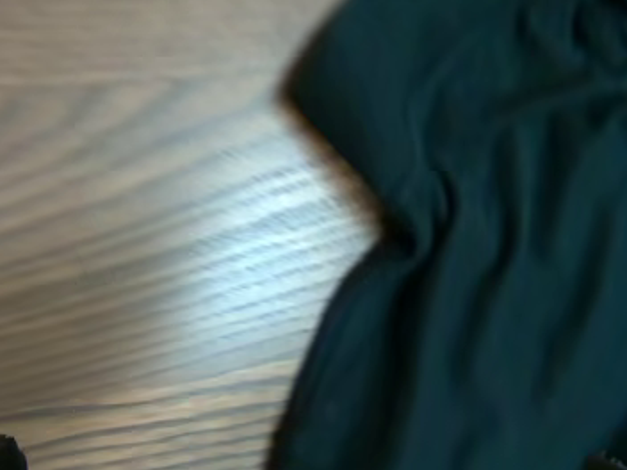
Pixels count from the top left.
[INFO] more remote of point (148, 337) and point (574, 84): point (574, 84)
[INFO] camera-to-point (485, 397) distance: 0.255 metres
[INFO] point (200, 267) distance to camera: 0.232 metres
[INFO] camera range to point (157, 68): 0.236 metres
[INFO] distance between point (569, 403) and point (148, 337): 0.191 metres
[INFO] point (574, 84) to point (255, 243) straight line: 0.173 metres
